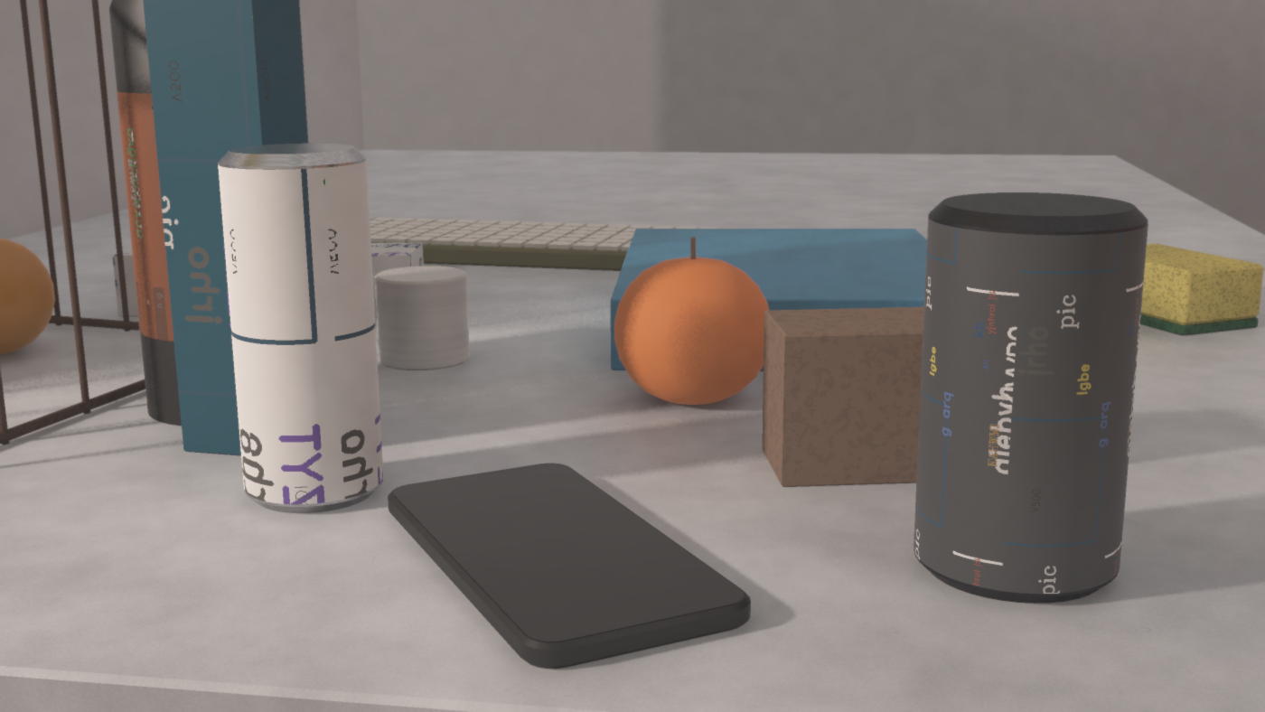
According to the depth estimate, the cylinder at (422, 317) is 0.71 meters from the camera.
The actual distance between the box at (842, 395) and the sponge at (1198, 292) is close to 0.36 meters.
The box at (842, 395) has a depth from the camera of 0.53 meters.
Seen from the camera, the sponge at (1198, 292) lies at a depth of 0.78 meters.
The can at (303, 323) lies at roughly 0.49 meters from the camera.
